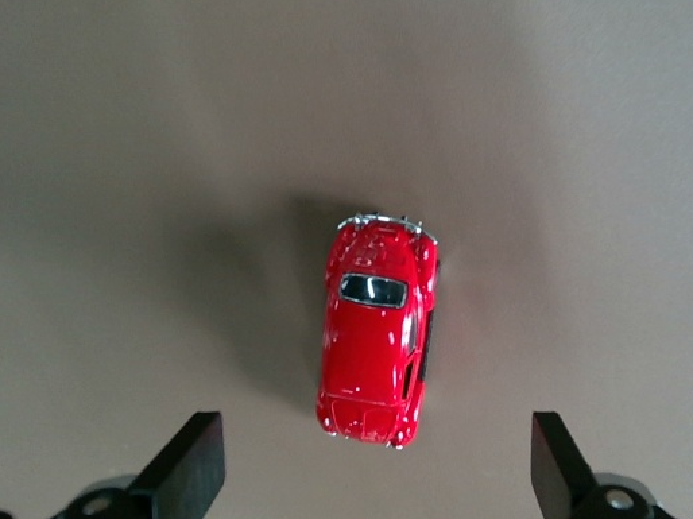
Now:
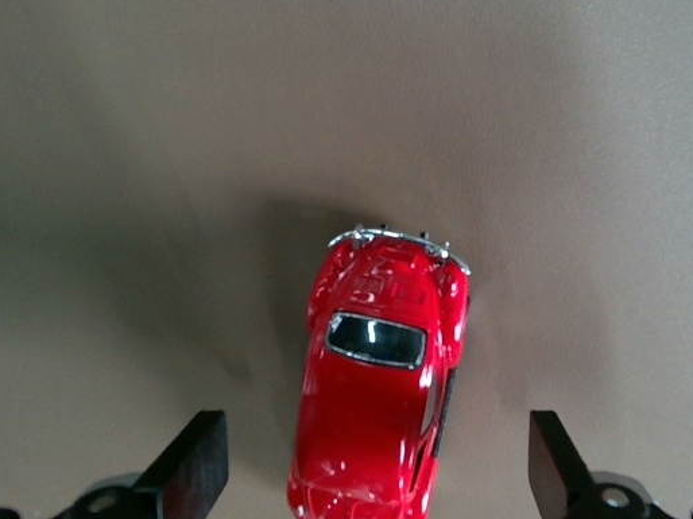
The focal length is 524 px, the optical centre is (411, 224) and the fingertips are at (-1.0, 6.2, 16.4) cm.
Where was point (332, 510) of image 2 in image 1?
[349, 417]
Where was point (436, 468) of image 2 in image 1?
[424, 391]
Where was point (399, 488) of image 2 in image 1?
[395, 397]
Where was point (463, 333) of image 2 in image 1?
[435, 285]
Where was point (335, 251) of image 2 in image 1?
[342, 232]
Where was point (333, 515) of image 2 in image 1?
[351, 422]
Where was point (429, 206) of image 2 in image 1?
[412, 193]
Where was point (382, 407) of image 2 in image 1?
[381, 337]
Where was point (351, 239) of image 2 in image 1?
[353, 223]
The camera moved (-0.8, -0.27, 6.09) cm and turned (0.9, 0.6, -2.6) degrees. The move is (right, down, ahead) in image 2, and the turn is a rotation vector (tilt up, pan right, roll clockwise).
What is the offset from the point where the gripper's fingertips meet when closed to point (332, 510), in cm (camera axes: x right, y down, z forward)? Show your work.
Match in image 1: (349, 417)
Lens distortion: small
With the camera's turn undone = (349, 417) rotated by (-0.9, -0.6, 2.6) degrees = (334, 424)
Disparity in y = 424 − 510 = -86 px
Pixels from centre = 424 − 224 = 200 px
Depth = (focal length × move down − pixels from centre × move ahead) / disparity = (524 × (-0.27) − 200 × 6.09) / (-86) = (-141.48 − 1218) / (-86) = -1359.48 / (-86) = 15.8 cm
Right of the camera = (x − centre x) × depth / focal length = (332 − 411) × 15.8 / 524 = -2.4 cm
Down from the camera = (y − centre y) × depth / focal length = (510 − 224) × 15.8 / 524 = 8.6 cm
Offset = (right, down, depth) − fingertips = (-2.4, 8.6, 15.8) − (-1.0, 6.2, 16.4) = (-1.4, 2.4, -0.6) cm
Would closing now pinch that exact spot? no
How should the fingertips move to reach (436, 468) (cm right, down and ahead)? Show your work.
Match in image 1: (424, 391)
Lens distortion: small
With the camera's turn undone = (424, 391) rotated by (-0.9, -0.6, 2.6) degrees = (411, 400)
Disparity in y = 400 − 468 = -68 px
Pixels from centre = 400 − 224 = 176 px
Depth = (focal length × move down − pixels from centre × move ahead) / disparity = (524 × (-0.27) − 176 × 6.09) / (-68) = (-141.48 − 1071.84) / (-68) = -1213.32 / (-68) = 17.8 cm
Right of the camera = (x − centre x) × depth / focal length = (436 − 411) × 17.8 / 524 = 0.8 cm
Down from the camera = (y − centre y) × depth / focal length = (468 − 224) × 17.8 / 524 = 8.3 cm
Offset = (right, down, depth) − fingertips = (0.8, 8.3, 17.8) − (-1.0, 6.2, 16.4) = (1.8, 2.1, 1.4) cm
Would closing now pinch that exact spot? no
